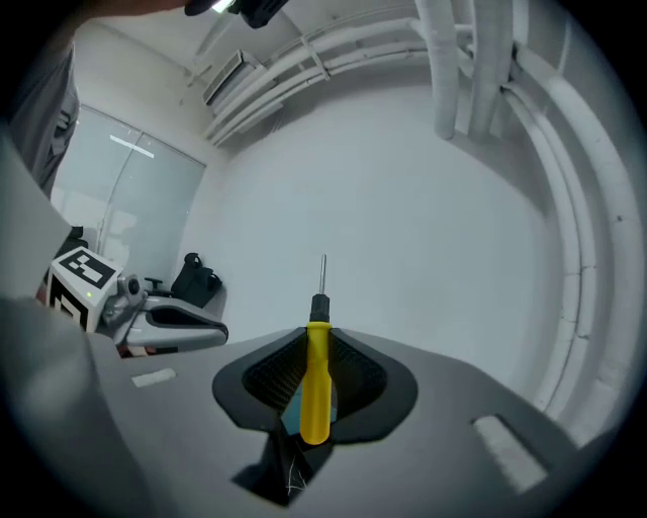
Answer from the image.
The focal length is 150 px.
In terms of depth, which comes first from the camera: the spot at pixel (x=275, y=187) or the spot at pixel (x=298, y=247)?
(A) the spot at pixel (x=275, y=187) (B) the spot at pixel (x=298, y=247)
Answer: B
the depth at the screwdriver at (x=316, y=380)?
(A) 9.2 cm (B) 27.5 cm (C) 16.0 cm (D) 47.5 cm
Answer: A
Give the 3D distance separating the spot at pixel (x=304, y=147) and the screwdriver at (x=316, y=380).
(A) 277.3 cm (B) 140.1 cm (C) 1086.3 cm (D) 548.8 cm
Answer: B
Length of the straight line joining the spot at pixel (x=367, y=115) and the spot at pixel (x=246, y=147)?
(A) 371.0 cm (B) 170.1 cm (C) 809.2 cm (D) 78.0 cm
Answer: B
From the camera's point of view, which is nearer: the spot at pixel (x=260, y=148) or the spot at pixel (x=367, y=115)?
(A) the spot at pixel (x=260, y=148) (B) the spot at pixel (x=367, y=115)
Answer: B
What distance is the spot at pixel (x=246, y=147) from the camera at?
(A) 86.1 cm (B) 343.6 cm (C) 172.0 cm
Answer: C
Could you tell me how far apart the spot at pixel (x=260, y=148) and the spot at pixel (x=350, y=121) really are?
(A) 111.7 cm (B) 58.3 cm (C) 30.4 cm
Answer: A
